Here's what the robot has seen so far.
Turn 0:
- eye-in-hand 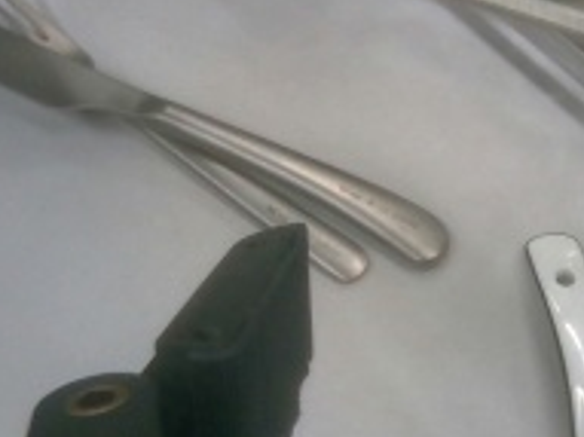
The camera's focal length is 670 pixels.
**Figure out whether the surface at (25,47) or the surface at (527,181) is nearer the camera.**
the surface at (527,181)

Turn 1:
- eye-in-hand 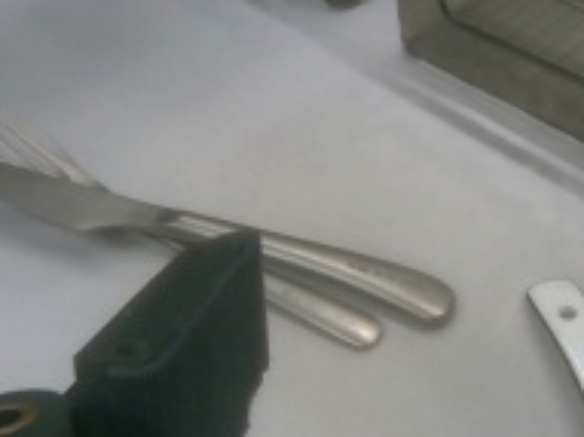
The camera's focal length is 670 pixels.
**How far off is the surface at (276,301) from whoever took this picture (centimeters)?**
24 centimeters

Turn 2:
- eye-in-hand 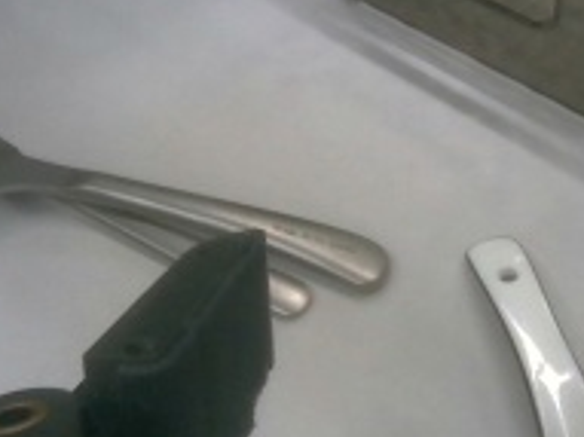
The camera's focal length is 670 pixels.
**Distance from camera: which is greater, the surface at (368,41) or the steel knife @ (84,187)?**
the surface at (368,41)

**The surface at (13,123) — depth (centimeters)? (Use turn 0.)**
26 centimeters

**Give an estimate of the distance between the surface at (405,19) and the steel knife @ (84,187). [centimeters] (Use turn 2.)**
14 centimeters

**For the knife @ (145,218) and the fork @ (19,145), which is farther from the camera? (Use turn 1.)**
the fork

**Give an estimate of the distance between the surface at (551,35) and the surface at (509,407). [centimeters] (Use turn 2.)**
13 centimeters

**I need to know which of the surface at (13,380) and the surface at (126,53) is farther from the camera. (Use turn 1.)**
the surface at (126,53)

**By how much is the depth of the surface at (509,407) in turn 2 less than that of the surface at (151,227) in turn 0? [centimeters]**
6 centimeters

